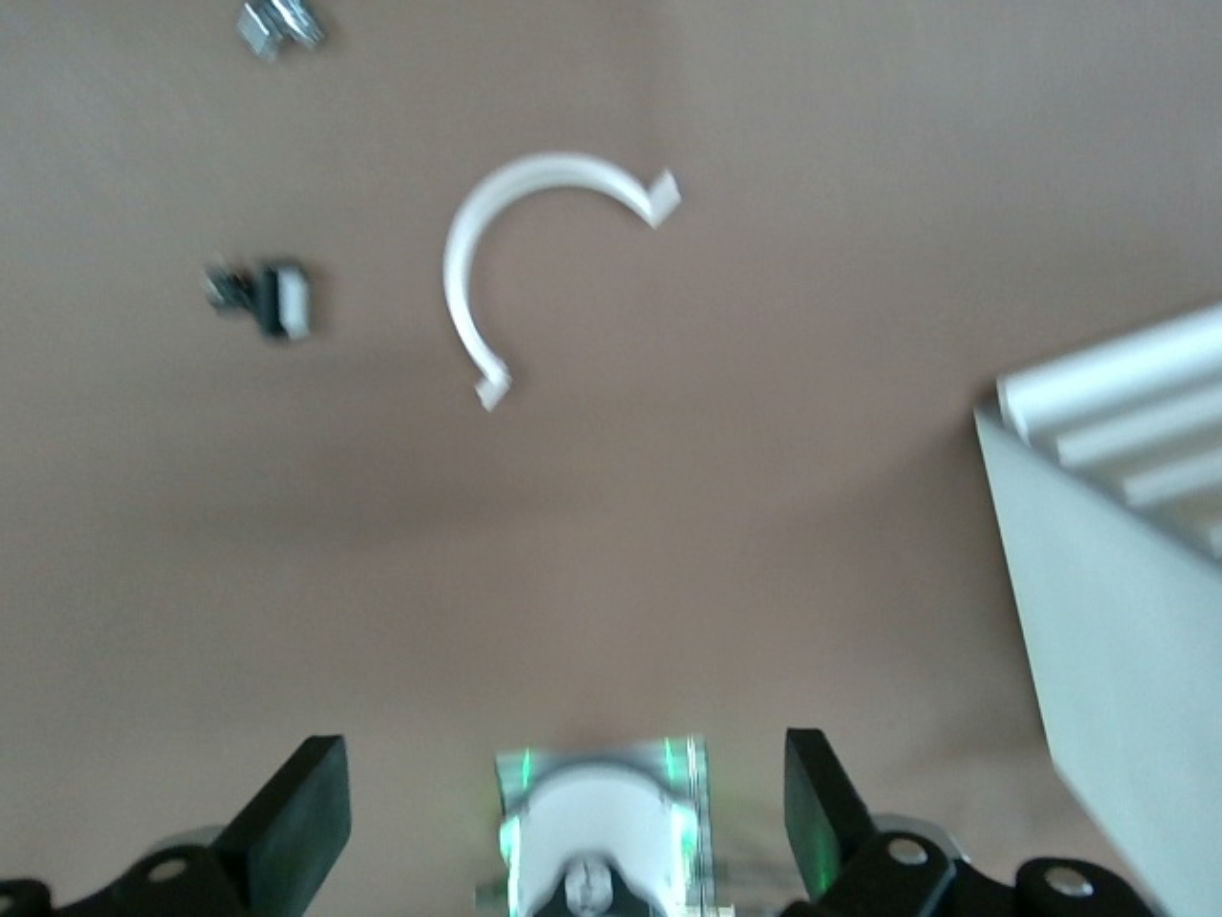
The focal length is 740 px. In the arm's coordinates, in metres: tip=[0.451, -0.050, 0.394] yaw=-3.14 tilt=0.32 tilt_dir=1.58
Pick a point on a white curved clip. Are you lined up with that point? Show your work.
White curved clip: pixel (548, 170)
Spot straight below the gripper: (599, 333)
Error right in the image ≈ -0.030 m
Error up in the image ≈ 0.109 m
Image right, in the arm's axes = (cos(yaw), sin(yaw)) = (cos(-3.14), sin(-3.14)) = (-1.000, -0.002)
Image up, in the arm's axes = (-sin(yaw), cos(yaw)) = (0.002, -1.000)
Move = error right · image right + error up · image up = -0.030 · (-1.000, -0.002) + 0.109 · (0.002, -1.000) = (0.030, -0.109) m
Target = tip + move = (0.451, -0.050) + (0.030, -0.109) = (0.481, -0.159) m
Length of the move = √(0.030² + (-0.109)²) = 0.113 m
Lined up (within 0.02 m)? 0.113 ≥ 0.02, so no
